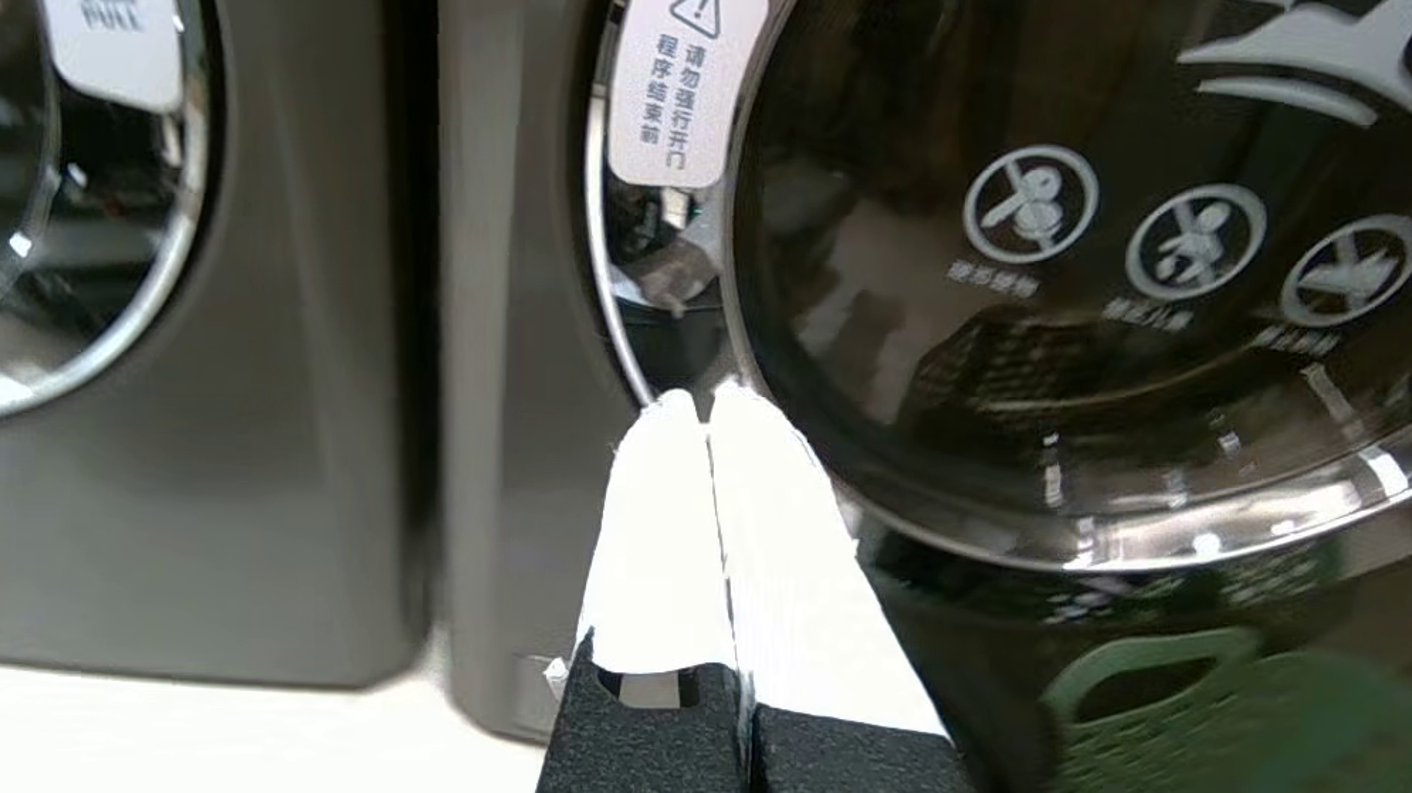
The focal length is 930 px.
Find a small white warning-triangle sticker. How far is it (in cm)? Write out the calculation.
Location: (688, 64)
Edges: (617, 49), (740, 84)
Apparent span = √((740 − 617)² + (84 − 49)²) = 128 px
Actual span ≈ 5.1 cm
Depth = focal length × actual span ÷ apparent span = 930 × 5.1 ÷ 128 = 37.1 cm
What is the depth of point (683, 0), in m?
0.349
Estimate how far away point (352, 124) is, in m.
0.447
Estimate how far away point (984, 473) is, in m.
0.507
